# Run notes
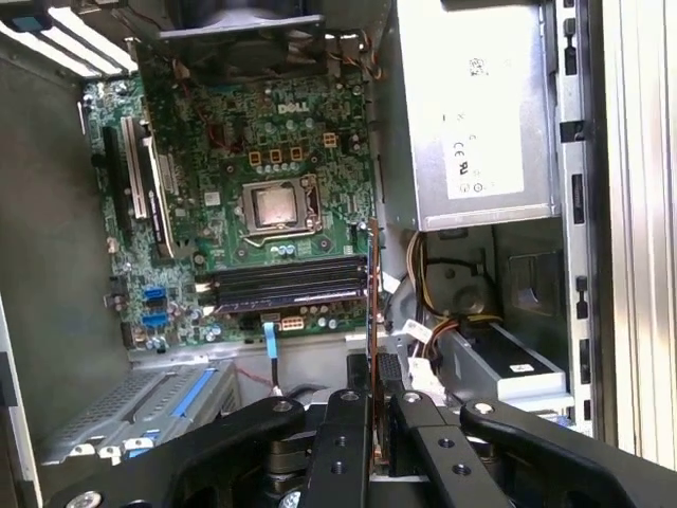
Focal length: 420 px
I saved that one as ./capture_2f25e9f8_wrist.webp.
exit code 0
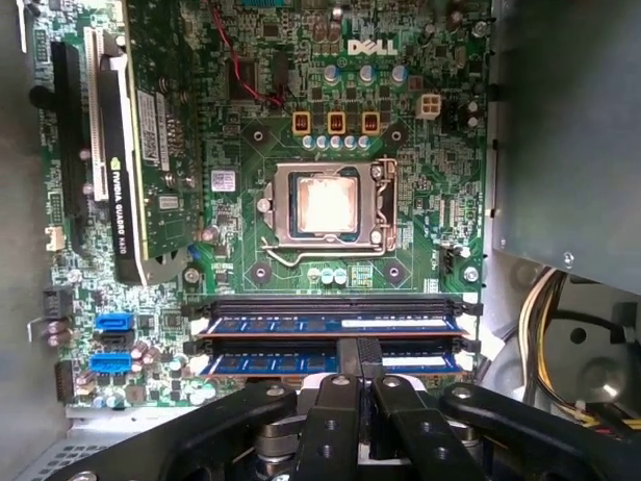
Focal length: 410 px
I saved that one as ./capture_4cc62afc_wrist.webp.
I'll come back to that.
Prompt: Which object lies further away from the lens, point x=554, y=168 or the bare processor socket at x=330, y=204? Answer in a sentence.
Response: That's the bare processor socket at x=330, y=204.

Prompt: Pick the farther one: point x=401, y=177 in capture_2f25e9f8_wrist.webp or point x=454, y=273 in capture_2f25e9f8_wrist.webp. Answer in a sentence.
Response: Point x=454, y=273 in capture_2f25e9f8_wrist.webp is farther.

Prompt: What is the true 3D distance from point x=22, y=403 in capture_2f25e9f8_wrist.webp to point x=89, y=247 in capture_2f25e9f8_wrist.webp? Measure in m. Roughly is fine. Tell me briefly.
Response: Around 0.15 meters.

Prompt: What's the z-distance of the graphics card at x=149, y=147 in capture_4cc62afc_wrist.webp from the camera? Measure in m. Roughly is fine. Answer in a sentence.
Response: It's roughly 0.16 meters from the lens.

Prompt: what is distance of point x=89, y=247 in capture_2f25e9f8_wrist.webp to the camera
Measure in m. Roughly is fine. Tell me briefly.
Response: Roughly 0.35 meters.

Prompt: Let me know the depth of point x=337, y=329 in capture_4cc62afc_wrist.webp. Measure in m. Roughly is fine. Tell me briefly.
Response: Around 0.21 meters.

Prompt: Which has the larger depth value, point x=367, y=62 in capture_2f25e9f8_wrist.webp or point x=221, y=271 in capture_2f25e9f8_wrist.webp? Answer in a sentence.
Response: That's point x=221, y=271 in capture_2f25e9f8_wrist.webp.

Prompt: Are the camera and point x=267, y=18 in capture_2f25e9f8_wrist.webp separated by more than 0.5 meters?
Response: no

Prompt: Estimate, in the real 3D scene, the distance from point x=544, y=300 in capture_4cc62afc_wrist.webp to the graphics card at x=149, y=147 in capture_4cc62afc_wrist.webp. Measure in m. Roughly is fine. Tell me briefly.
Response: Roughly 0.21 meters.

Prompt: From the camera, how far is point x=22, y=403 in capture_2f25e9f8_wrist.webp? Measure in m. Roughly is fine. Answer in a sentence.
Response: The depth is 0.23 meters.

